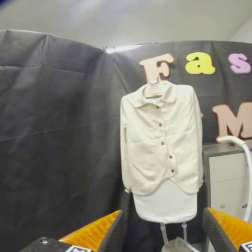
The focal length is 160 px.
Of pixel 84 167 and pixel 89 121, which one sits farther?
pixel 89 121

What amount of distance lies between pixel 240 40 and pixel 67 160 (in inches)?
69.63

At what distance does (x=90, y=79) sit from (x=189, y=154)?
0.788 meters

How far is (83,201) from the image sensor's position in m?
0.735

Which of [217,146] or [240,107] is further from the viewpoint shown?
[240,107]

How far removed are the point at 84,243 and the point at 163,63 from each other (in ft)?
4.060

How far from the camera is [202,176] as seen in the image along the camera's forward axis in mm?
648

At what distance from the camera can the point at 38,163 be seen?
617 mm

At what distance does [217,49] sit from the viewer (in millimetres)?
987

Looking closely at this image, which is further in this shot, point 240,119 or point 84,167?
point 240,119

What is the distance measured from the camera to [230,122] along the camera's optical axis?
94.1 cm

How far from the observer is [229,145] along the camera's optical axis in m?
0.748

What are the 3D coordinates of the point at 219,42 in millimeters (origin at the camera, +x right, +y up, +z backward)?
(697, 846, -982)

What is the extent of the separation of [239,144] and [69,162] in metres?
0.849

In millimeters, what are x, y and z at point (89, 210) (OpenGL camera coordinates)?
(-227, -503, -736)

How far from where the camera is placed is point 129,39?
128.3cm

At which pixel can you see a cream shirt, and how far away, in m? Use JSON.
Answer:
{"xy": [161, 139], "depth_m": 0.743}

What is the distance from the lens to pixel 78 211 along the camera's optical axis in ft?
2.252
